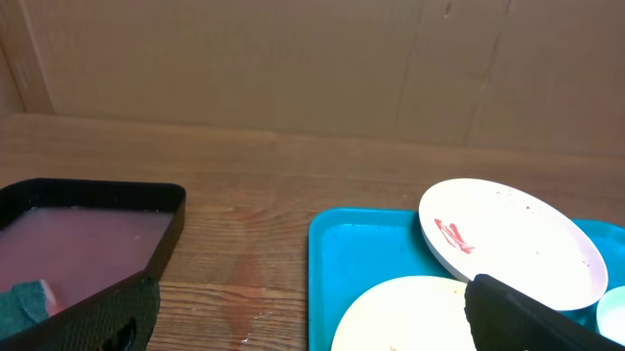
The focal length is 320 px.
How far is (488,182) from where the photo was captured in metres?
0.41

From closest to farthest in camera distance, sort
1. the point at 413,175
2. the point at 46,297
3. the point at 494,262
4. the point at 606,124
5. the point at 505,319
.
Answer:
the point at 505,319 < the point at 46,297 < the point at 494,262 < the point at 413,175 < the point at 606,124

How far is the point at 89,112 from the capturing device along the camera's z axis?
596 mm

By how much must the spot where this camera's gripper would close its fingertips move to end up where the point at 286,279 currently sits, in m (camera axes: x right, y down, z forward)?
(-0.025, 0.066, 0.212)

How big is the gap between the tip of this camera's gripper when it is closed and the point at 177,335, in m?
0.21

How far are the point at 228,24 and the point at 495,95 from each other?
1.607 feet

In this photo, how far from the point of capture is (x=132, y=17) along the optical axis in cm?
51.7

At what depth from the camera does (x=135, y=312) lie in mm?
82

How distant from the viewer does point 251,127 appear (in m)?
0.61

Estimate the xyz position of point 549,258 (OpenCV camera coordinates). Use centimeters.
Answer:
(26.0, 9.1, 34.7)

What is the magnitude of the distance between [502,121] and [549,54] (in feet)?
0.43

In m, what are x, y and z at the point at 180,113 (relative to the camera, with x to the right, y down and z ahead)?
(-0.251, -0.119, 0.594)

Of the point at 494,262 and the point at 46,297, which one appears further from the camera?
the point at 494,262

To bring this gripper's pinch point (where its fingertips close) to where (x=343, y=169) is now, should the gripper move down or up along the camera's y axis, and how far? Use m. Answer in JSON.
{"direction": "up", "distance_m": 0.046}

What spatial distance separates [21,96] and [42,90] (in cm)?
4.3

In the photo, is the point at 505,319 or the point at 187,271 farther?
the point at 187,271

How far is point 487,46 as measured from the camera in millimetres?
538

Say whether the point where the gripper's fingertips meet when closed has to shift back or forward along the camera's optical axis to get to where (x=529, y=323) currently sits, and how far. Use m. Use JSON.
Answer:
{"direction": "back", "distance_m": 0.026}

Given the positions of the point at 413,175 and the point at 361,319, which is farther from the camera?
the point at 413,175

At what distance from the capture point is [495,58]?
0.55m

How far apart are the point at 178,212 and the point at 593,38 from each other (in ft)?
2.30

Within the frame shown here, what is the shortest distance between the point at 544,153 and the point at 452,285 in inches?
18.99

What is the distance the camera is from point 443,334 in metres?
0.27

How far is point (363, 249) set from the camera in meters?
0.35

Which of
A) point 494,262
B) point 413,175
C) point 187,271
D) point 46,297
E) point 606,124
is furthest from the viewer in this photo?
point 606,124

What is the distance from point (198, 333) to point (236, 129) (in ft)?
1.38

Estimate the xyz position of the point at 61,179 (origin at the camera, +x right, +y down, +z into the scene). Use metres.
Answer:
(-0.286, 0.003, 0.355)
